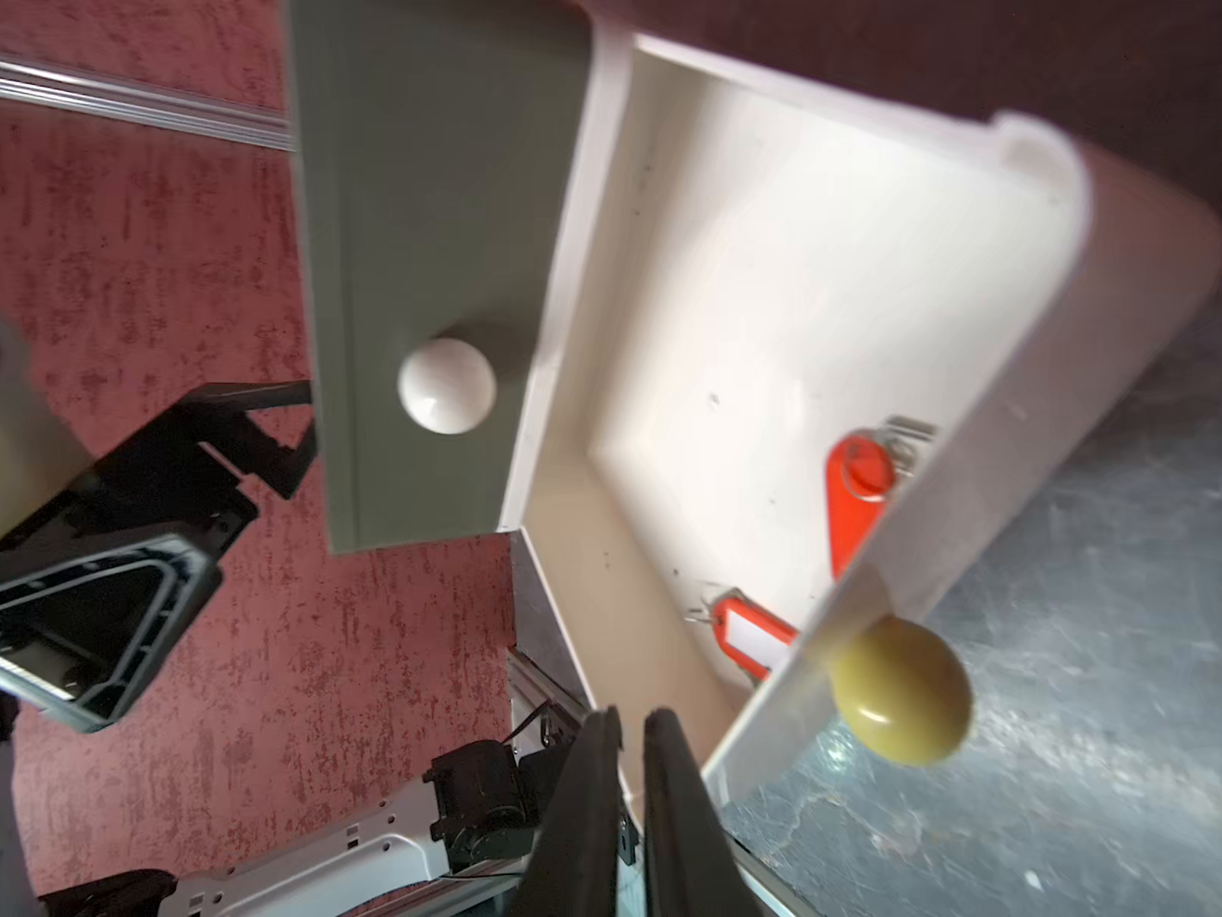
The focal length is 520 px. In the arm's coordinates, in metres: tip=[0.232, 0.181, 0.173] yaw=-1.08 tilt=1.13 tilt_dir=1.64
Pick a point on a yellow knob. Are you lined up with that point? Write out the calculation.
Yellow knob: at (900, 682)
Where the gripper would land if it went straight down: (824, 677)
Error right in the picture ≈ 0.013 m
Error up in the picture ≈ 0.002 m
Picture right, in the arm's axes = (cos(yaw), sin(yaw)) = (cos(-1.08), sin(-1.08)) = (0.471, -0.882)
Picture up, in the arm's axes = (-sin(yaw), cos(yaw)) = (0.882, 0.471)
Move = error right × picture right + error up × picture up = 0.013 × (0.471, -0.882) + 0.002 × (0.882, 0.471) = (0.008, -0.011) m
Goal = tip + move = (0.232, 0.181) + (0.008, -0.011) = (0.240, 0.170) m
Length of the move = √(0.008² + (-0.011)²) = 0.014 m
Lined up (within 0.02 m)? 0.014 < 0.02, so yes
